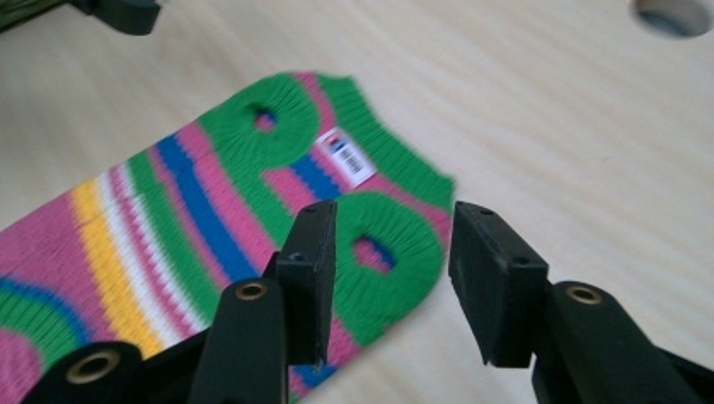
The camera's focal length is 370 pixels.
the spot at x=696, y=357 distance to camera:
6.1 inches
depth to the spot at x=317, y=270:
2.9 inches
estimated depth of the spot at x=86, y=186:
8.2 inches
